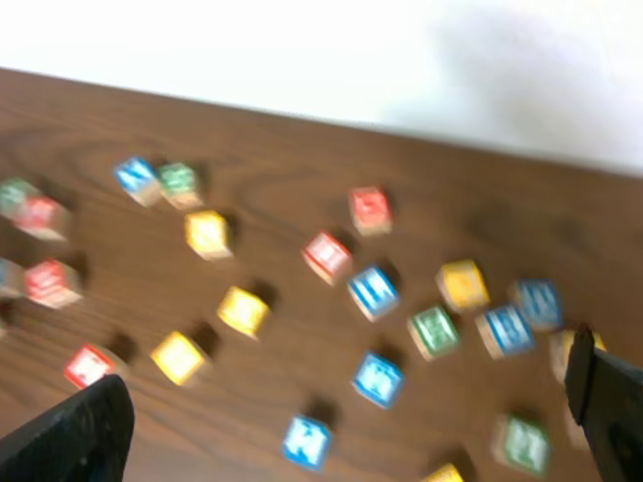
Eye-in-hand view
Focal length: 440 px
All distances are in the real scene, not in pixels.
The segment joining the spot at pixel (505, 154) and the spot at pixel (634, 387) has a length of 427 mm.
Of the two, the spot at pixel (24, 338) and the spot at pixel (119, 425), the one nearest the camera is the spot at pixel (119, 425).
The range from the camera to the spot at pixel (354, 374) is 384 mm.
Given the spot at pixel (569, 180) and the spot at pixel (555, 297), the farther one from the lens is the spot at pixel (569, 180).
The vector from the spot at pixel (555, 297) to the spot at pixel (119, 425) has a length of 374 mm.
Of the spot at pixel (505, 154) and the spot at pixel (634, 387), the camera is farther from the spot at pixel (505, 154).
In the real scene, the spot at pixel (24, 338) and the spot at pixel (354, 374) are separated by 310 mm, point to point.
